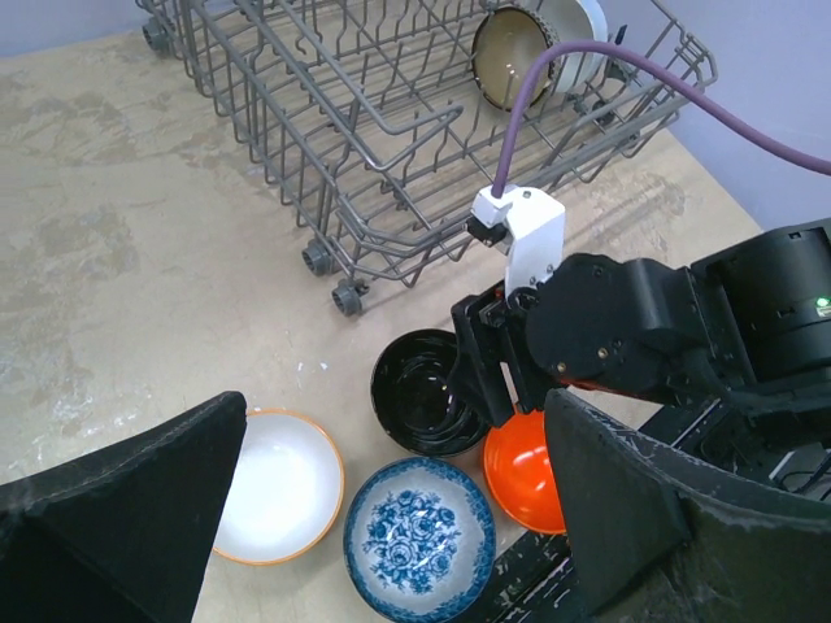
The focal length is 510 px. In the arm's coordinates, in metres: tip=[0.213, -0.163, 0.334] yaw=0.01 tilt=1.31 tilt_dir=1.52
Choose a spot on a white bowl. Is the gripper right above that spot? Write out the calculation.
White bowl: pixel (283, 500)
Spot straight below the gripper: (330, 506)
Error right in the image ≈ -0.036 m
Error up in the image ≈ 0.007 m
Image right, in the arm's axes = (cos(yaw), sin(yaw)) = (cos(0.01), sin(0.01)) = (1.000, 0.010)
Image up, in the arm's axes = (-sin(yaw), cos(yaw)) = (-0.010, 1.000)
Move = error right × image right + error up × image up = -0.036 × (1.000, 0.010) + 0.007 × (-0.010, 1.000) = (-0.036, 0.007) m
New position = tip + move = (0.213, -0.163) + (-0.036, 0.007) = (0.177, -0.156) m
Distance to move = √((-0.036)² + 0.007²) = 0.037 m
Lined up (within 0.02 m)? 0.037 ≥ 0.02, so no
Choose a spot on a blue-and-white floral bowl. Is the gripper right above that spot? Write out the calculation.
Blue-and-white floral bowl: pixel (420, 537)
Spot straight below the gripper: (330, 506)
Error right in the image ≈ 0.079 m
Error up in the image ≈ -0.020 m
Image right, in the arm's axes = (cos(yaw), sin(yaw)) = (cos(0.01), sin(0.01)) = (1.000, 0.010)
Image up, in the arm's axes = (-sin(yaw), cos(yaw)) = (-0.010, 1.000)
Move = error right × image right + error up × image up = 0.079 × (1.000, 0.010) + (-0.020) × (-0.010, 1.000) = (0.079, -0.019) m
New position = tip + move = (0.213, -0.163) + (0.079, -0.019) = (0.292, -0.182) m
Distance to move = √(0.079² + (-0.019)²) = 0.081 m
Lined up (within 0.02 m)? 0.081 ≥ 0.02, so no
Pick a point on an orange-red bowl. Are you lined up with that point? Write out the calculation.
Orange-red bowl: pixel (517, 466)
Spot straight below the gripper: (330, 506)
Error right in the image ≈ 0.164 m
Error up in the image ≈ 0.039 m
Image right, in the arm's axes = (cos(yaw), sin(yaw)) = (cos(0.01), sin(0.01)) = (1.000, 0.010)
Image up, in the arm's axes = (-sin(yaw), cos(yaw)) = (-0.010, 1.000)
Move = error right × image right + error up × image up = 0.164 × (1.000, 0.010) + 0.039 × (-0.010, 1.000) = (0.164, 0.041) m
New position = tip + move = (0.213, -0.163) + (0.164, 0.041) = (0.377, -0.122) m
Distance to move = √(0.164² + 0.041²) = 0.169 m
Lined up (within 0.02 m)? 0.169 ≥ 0.02, so no
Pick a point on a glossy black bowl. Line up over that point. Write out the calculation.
Glossy black bowl: pixel (420, 414)
Spot straight below the gripper: (330, 506)
Error right in the image ≈ 0.078 m
Error up in the image ≈ 0.085 m
Image right, in the arm's axes = (cos(yaw), sin(yaw)) = (cos(0.01), sin(0.01)) = (1.000, 0.010)
Image up, in the arm's axes = (-sin(yaw), cos(yaw)) = (-0.010, 1.000)
Move = error right × image right + error up × image up = 0.078 × (1.000, 0.010) + 0.085 × (-0.010, 1.000) = (0.077, 0.086) m
New position = tip + move = (0.213, -0.163) + (0.077, 0.086) = (0.290, -0.077) m
Distance to move = √(0.077² + 0.086²) = 0.115 m
Lined up to begin with (within 0.02 m)? 0.115 ≥ 0.02, so no
